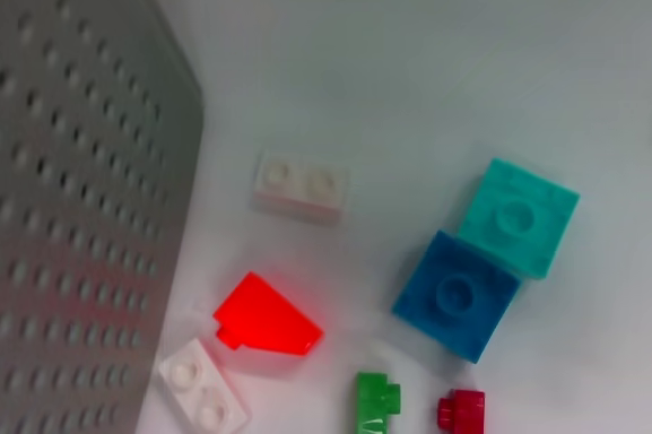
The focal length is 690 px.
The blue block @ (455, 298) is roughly three centimetres across.
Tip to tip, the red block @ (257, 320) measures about three centimetres.
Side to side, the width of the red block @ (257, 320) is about two centimetres.
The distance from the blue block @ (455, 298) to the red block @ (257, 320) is seven centimetres.
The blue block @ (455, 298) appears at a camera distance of twenty-three centimetres.
